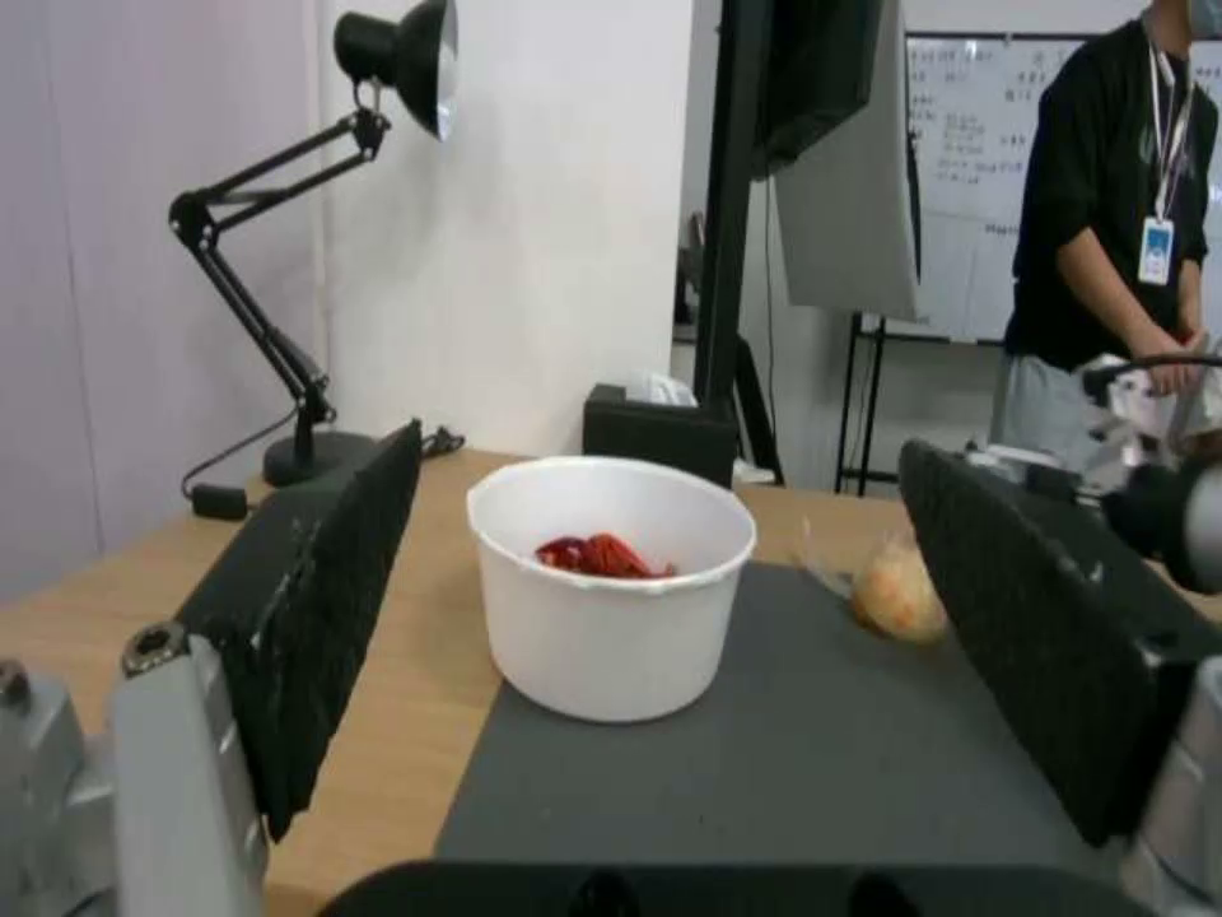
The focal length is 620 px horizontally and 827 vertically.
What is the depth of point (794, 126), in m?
0.91
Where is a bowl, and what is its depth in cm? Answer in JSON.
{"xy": [605, 651], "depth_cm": 41.4}
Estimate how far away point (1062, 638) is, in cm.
8.9
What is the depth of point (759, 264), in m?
2.86
